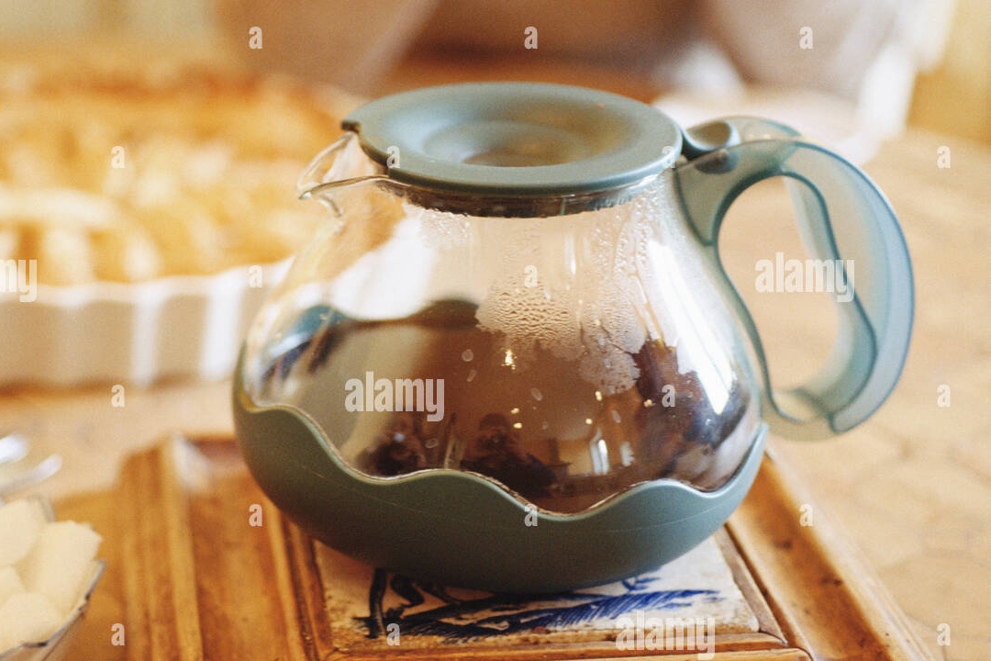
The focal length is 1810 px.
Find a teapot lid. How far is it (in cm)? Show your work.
Position in the image: (515, 138)
Edges: (341, 123), (682, 142)
Size in pixels = sqrt((682 - 341)^2 + (142 - 123)^2) = 342 px
Physical size ≈ 9.7 cm
Depth = focal length * physical size / size in pixels = 1810 * 9.7 / 342 = 51.3 cm
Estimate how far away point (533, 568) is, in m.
0.516
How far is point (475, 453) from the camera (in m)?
0.514
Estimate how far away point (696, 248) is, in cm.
54.7
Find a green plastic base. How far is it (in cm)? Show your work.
Position in the image: (473, 516)
Edges: (259, 484), (706, 537)
Size in pixels = sqrt((706 - 259)^2 + (537 - 484)^2) = 450 px
Physical size ≈ 12.9 cm
Depth = focal length * physical size / size in pixels = 1810 * 12.9 / 450 = 51.9 cm
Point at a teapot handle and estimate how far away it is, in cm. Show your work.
Position in the image: (828, 237)
Edges: (747, 117), (875, 408)
Size in pixels = sqrt((875 - 747)^2 + (408 - 117)^2) = 318 px
Physical size ≈ 9.5 cm
Depth = focal length * physical size / size in pixels = 1810 * 9.5 / 318 = 54.1 cm
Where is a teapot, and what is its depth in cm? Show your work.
Position in the image: (548, 336)
Edges: (238, 412), (906, 245)
Size in pixels = sqrt((906 - 238)^2 + (412 - 245)^2) = 689 px
Physical size ≈ 20.0 cm
Depth = focal length * physical size / size in pixels = 1810 * 20.0 / 689 = 52.5 cm
